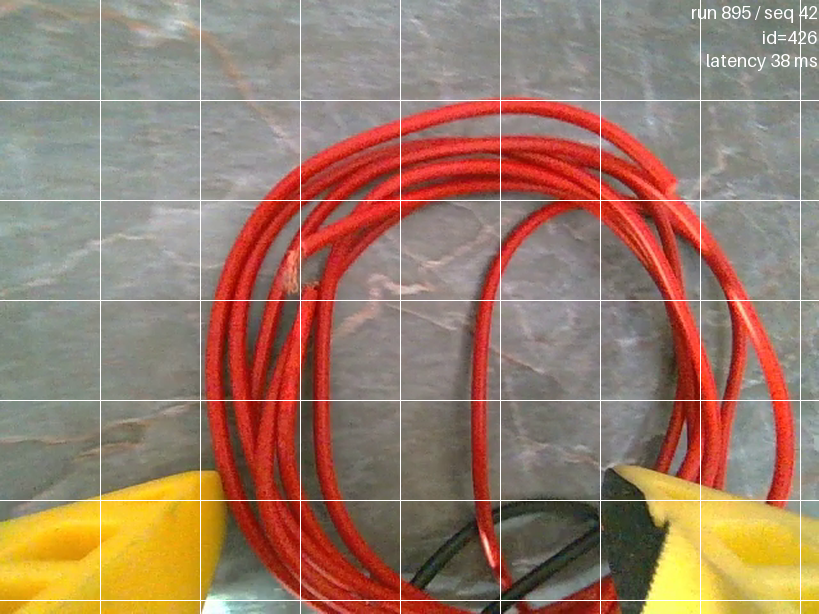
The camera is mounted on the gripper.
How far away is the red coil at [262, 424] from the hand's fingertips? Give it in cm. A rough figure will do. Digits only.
3
